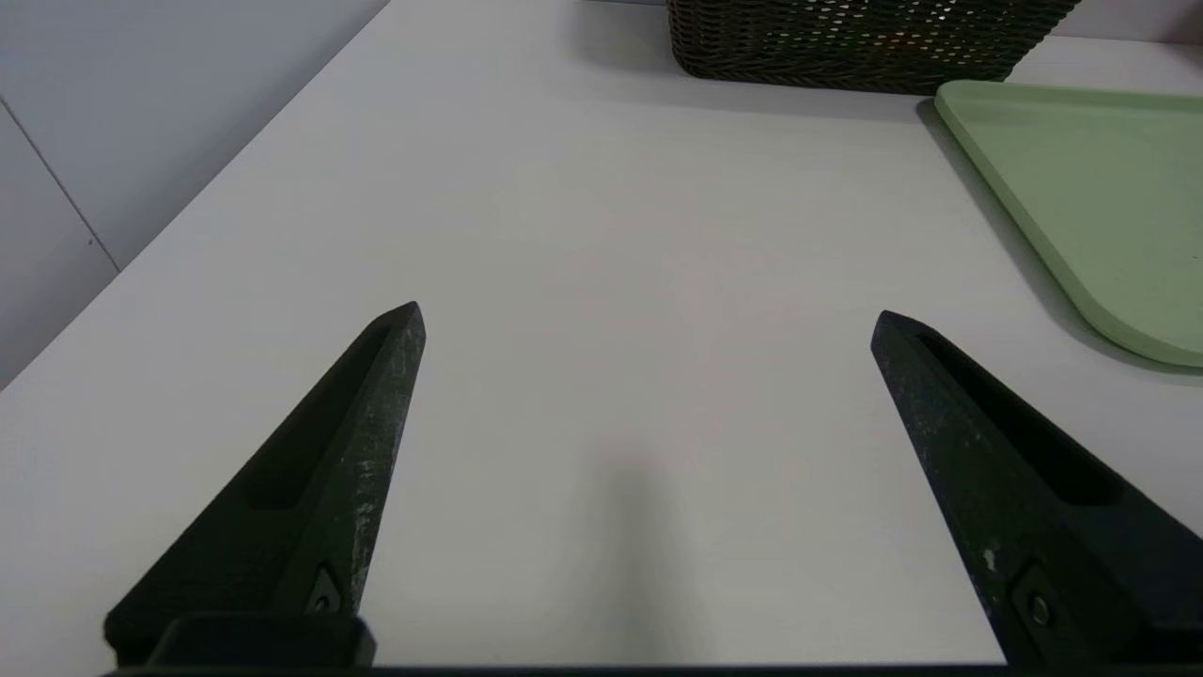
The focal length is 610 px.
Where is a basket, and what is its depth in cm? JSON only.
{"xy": [879, 45], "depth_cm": 40.2}
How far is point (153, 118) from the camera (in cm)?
30.7
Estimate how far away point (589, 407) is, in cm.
22.2
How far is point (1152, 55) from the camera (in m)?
0.511
